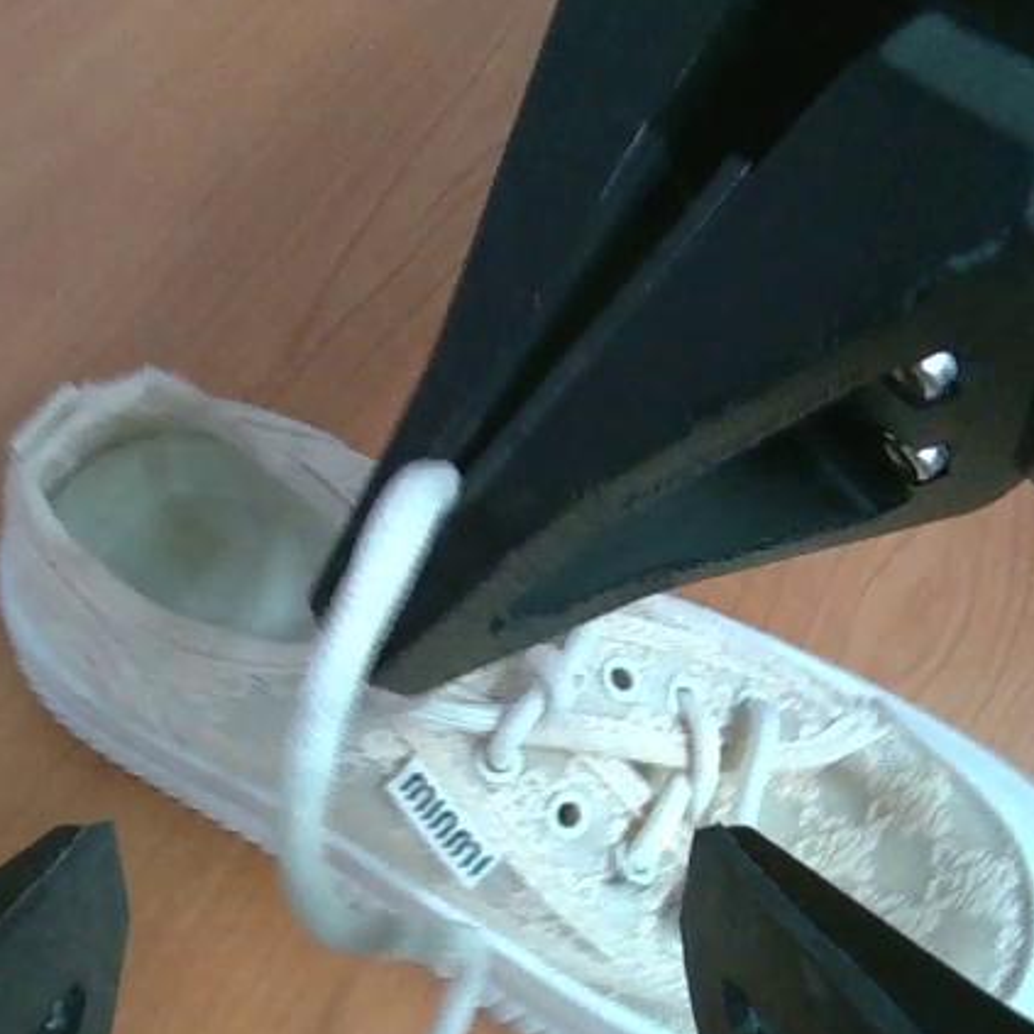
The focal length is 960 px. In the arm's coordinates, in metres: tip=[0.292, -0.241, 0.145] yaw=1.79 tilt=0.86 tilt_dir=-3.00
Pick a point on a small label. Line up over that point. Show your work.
Small label: pixel (446, 822)
Where the gripper would land: (364, 926)
Offset right in the image ≈ 0.013 m
Offset up in the image ≈ 0.018 m
Image right, in the arm's axes = (cos(yaw), sin(yaw)) = (cos(1.79), sin(1.79)) = (-0.217, 0.976)
Image up, in the arm's axes = (-sin(yaw), cos(yaw)) = (-0.976, -0.217)
Move = offset right × image right + offset up × image up = 0.013 × (-0.217, 0.976) + 0.018 × (-0.976, -0.217) = (-0.020, 0.009) m
New position = tip + move = (0.292, -0.241) + (-0.020, 0.009) = (0.272, -0.232) m
Length of the move = √((-0.020)² + 0.009²) = 0.022 m
Lined up before moving (within 0.02 m)? 0.022 ≥ 0.02, so no
